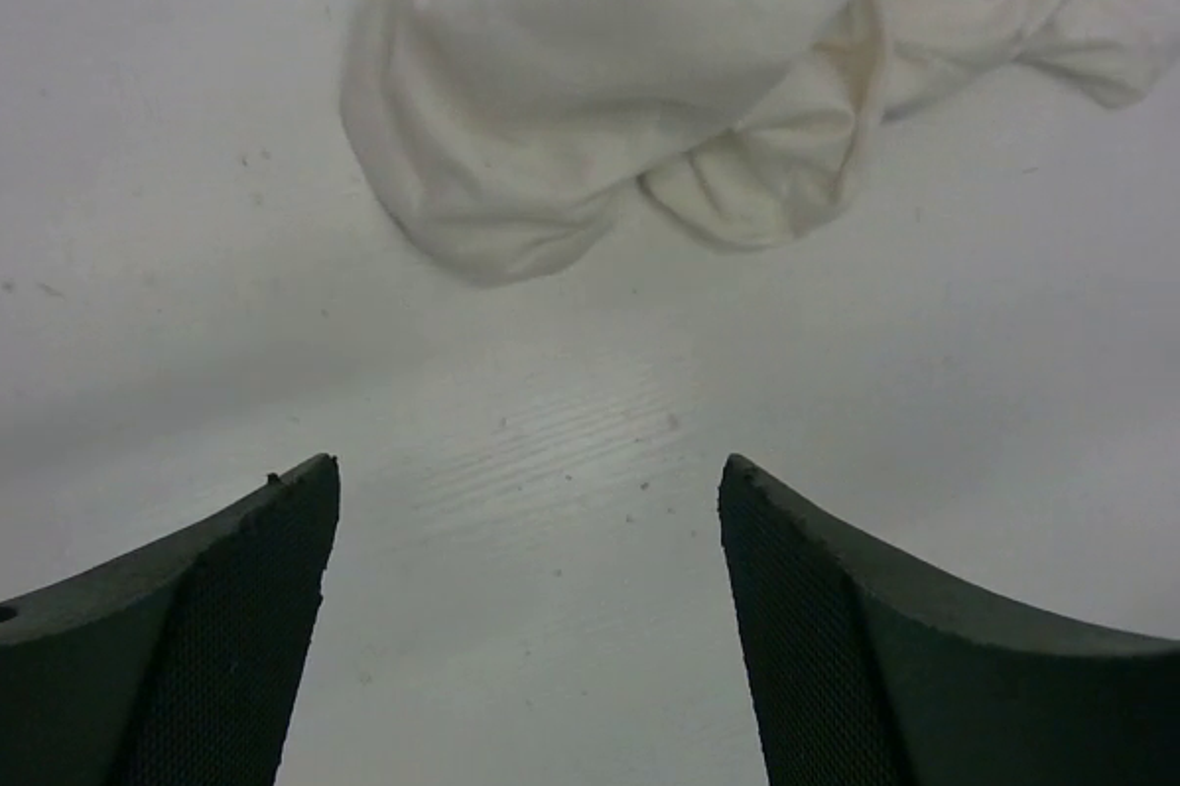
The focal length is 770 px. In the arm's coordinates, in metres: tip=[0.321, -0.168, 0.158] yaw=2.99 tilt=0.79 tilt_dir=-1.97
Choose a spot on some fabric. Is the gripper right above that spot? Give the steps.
Fabric: pixel (710, 56)
Going straight down, the gripper lands at: (440, 411)
Error right in the image ≈ 0.058 m
Error up in the image ≈ 0.103 m
Image right, in the arm's axes = (cos(yaw), sin(yaw)) = (cos(2.99), sin(2.99)) = (-0.989, 0.151)
Image up, in the arm's axes = (-sin(yaw), cos(yaw)) = (-0.151, -0.989)
Move = error right · image right + error up · image up = 0.058 · (-0.989, 0.151) + 0.103 · (-0.151, -0.989) = (-0.073, -0.093) m
Goal = tip + move = (0.321, -0.168) + (-0.073, -0.093) = (0.248, -0.261) m
Length of the move = √((-0.073)² + (-0.093)²) = 0.118 m
Lined up (within 0.02 m)? 0.118 ≥ 0.02, so no
